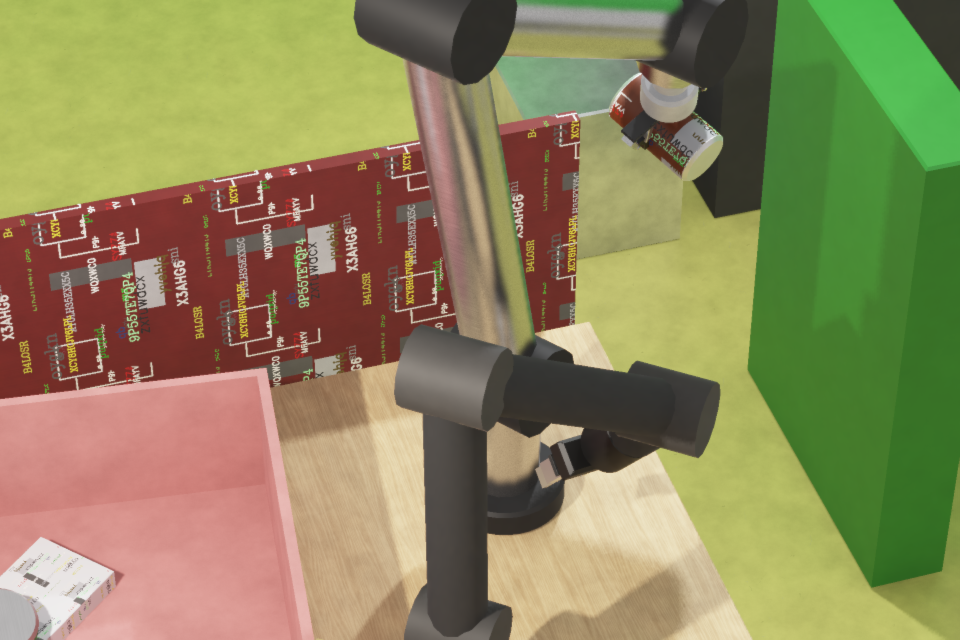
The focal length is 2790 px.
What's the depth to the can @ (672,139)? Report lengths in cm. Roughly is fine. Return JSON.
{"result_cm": 310}
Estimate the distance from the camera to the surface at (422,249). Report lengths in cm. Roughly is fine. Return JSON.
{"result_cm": 336}
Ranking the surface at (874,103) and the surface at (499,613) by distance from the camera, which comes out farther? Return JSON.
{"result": "surface at (874,103)"}
